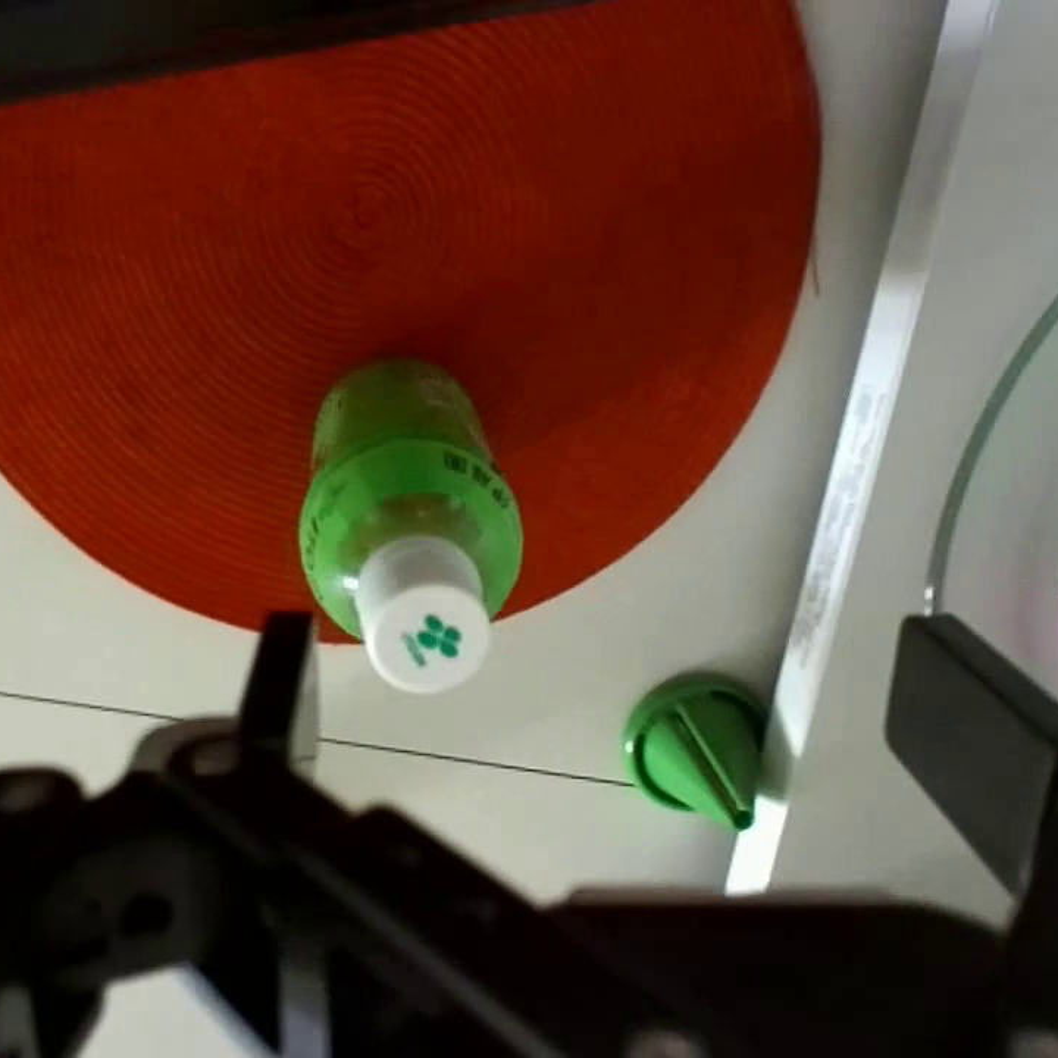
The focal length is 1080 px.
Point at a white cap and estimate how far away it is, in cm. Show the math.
Location: (423, 614)
Edges: (405, 538), (439, 690)
Apparent size = √((439 - 405)² + (690 - 538)²) = 156 px
Real size ≈ 4.0 cm
Distance = focal length · real size / apparent size = 1080 · 4.0 / 156 = 27.7 cm
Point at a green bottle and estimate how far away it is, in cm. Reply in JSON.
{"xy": [410, 538], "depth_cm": 28.6}
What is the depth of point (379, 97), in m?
0.41
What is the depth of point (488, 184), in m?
0.43
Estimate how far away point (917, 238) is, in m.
0.40
